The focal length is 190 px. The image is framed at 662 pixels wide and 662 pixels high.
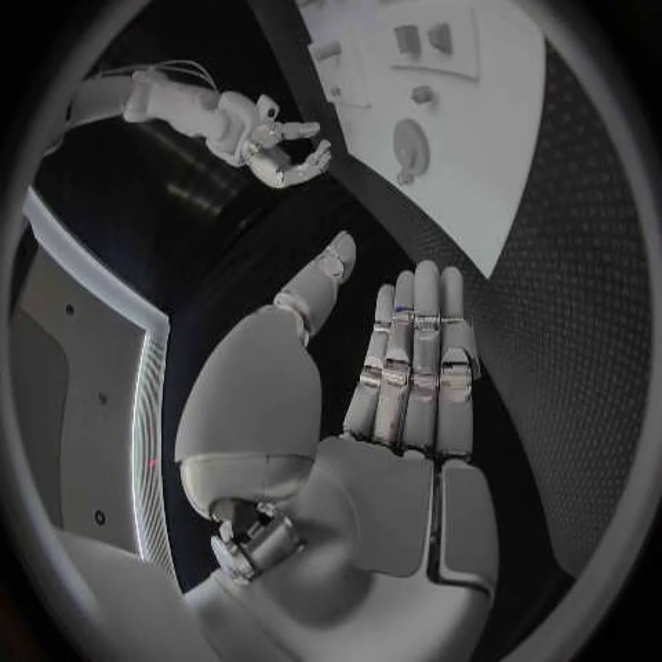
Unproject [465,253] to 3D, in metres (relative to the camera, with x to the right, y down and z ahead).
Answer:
(0.175, -0.084, 0.203)

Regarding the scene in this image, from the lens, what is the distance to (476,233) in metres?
0.165

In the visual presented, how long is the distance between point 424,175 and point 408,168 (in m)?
0.022

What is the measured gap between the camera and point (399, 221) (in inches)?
13.79

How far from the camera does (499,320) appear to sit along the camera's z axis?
0.610ft

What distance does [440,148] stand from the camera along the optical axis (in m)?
0.145

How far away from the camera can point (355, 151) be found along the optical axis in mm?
344

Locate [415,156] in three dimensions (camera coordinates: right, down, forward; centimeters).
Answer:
(10.0, -17.0, 17.6)

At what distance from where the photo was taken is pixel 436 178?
0.590 feet

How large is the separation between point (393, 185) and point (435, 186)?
0.396 feet

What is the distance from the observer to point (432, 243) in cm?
27.2

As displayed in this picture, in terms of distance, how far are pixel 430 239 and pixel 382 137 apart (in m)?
0.155

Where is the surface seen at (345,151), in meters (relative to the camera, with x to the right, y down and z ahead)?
(0.030, -0.366, 0.389)

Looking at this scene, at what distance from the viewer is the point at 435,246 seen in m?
0.268

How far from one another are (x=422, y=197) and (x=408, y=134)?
85 millimetres

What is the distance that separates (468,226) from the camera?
17.3 centimetres
